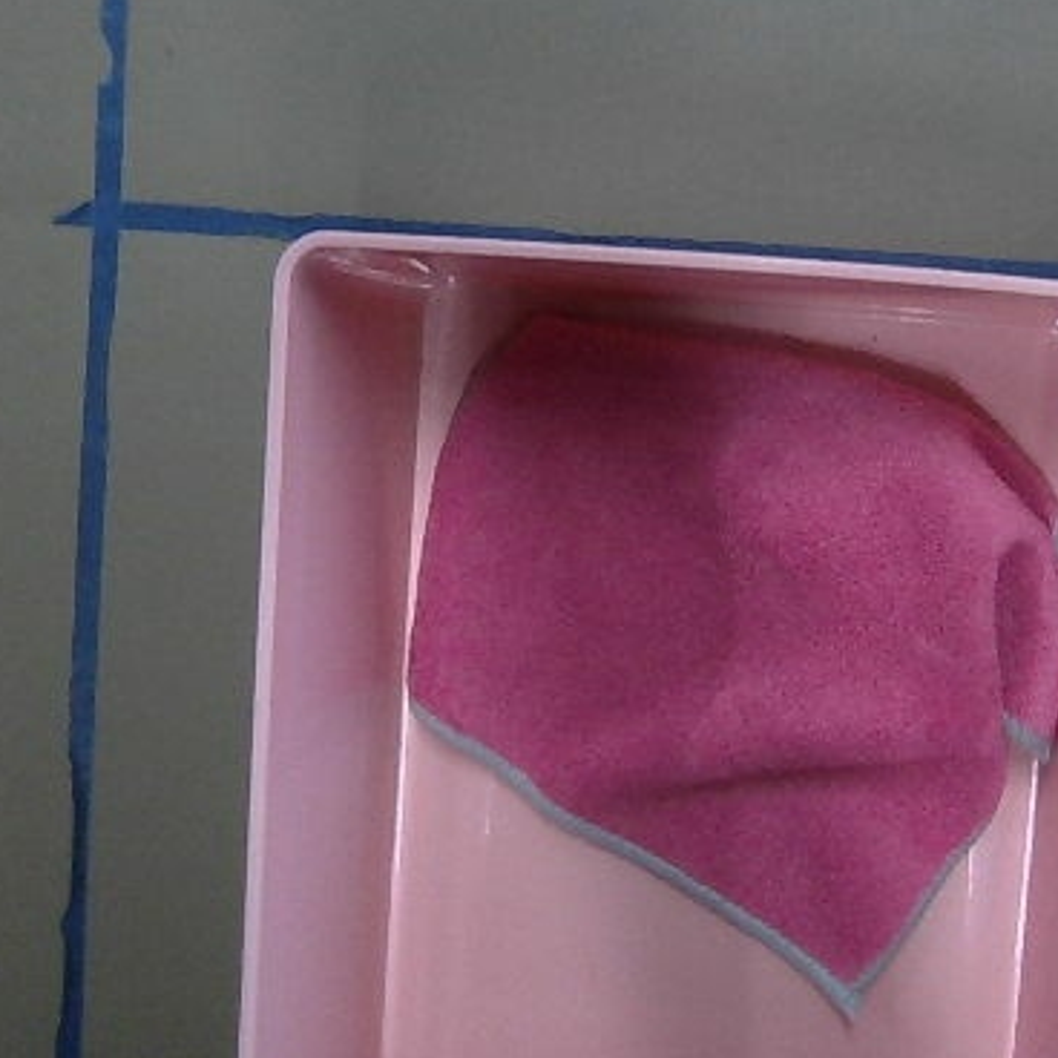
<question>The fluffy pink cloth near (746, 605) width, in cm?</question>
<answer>22</answer>
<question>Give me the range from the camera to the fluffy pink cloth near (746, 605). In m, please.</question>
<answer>0.45</answer>
